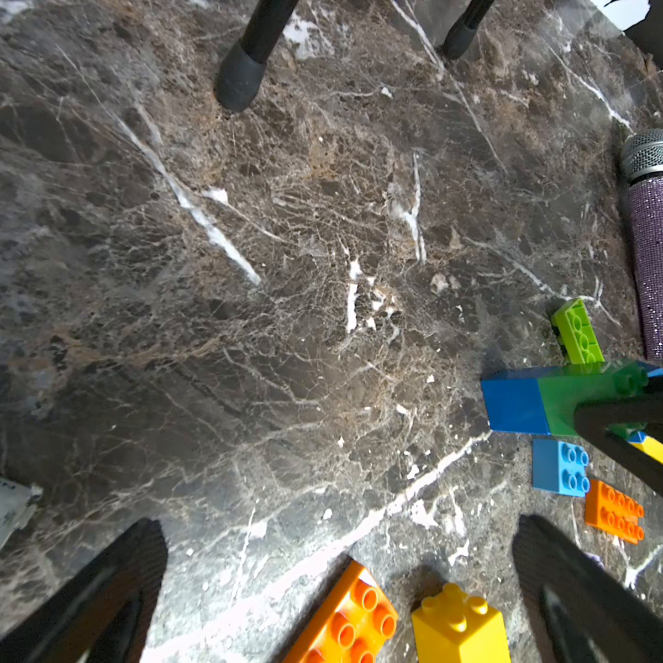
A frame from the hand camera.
A shout from the camera bounces off each object. Which of the orange brick at pixel (352, 625) or the blue brick at pixel (558, 468) sends its echo back quicker?
the orange brick

If the blue brick at pixel (558, 468)'s image x-coordinate (increasing rightward) were mistakenly reported using the orange brick at pixel (352, 625)'s, would the value be too small or too large?
too small

A list sorted from nearest to farthest from the camera puts the blue brick at pixel (558, 468) before the orange brick at pixel (352, 625). Is that order wrong or correct?
wrong

With the camera's rightward direction counted as positive, is the sideways correction the gripper needs to line up with the blue brick at pixel (558, 468) negative or positive?
positive

In the image, which direction should the orange brick at pixel (352, 625) be nudged to increase its distance from the green block at pixel (580, 383), right or left?
left

